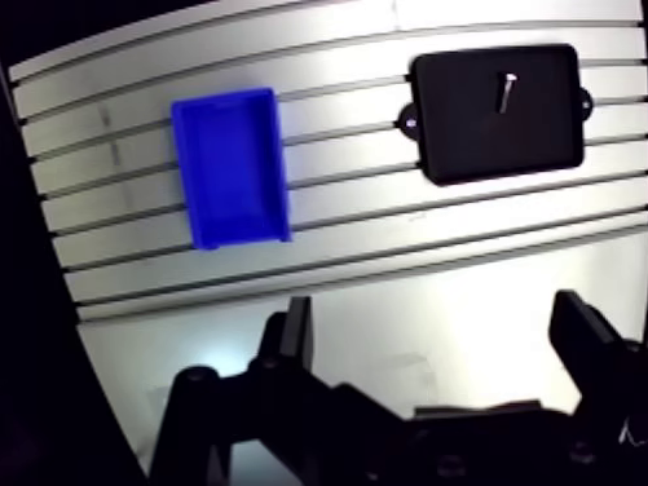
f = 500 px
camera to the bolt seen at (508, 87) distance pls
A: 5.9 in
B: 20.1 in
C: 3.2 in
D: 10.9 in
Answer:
B: 20.1 in
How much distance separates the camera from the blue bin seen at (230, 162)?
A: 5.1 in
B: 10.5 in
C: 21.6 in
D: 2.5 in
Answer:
C: 21.6 in
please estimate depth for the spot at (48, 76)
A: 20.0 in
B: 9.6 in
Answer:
A: 20.0 in
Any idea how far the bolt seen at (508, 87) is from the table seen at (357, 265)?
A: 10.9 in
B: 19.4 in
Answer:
A: 10.9 in
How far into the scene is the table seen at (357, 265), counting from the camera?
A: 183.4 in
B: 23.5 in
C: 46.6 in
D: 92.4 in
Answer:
B: 23.5 in
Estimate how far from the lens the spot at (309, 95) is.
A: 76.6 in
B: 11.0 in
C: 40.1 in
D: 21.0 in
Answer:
D: 21.0 in
